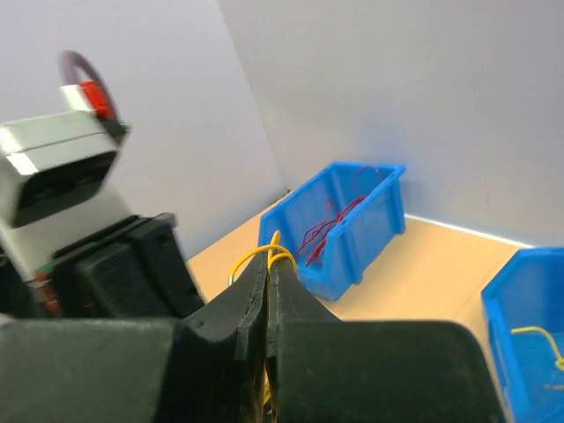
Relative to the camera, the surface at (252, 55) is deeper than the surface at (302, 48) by 12.3cm.
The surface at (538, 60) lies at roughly 37.3cm from the camera.
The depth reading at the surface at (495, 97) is 42.6cm.
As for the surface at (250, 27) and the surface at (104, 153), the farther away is the surface at (250, 27).
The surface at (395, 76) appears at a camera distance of 51.5cm.
